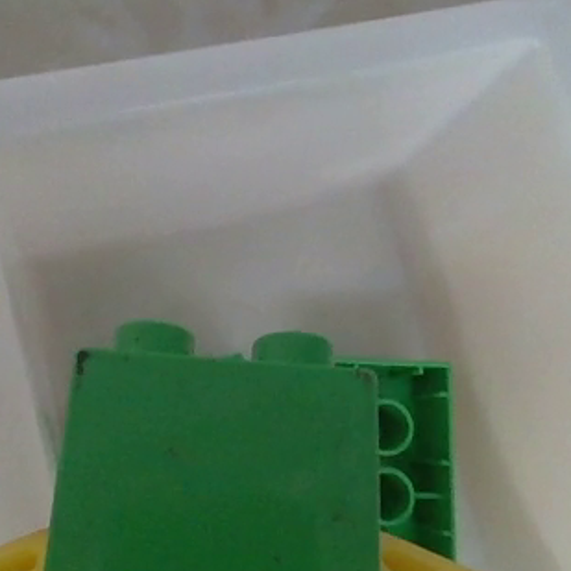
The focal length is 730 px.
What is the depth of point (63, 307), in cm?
18.5
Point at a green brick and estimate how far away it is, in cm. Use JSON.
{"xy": [215, 533], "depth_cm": 7.2}
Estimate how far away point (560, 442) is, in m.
0.147
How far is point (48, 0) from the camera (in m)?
0.204
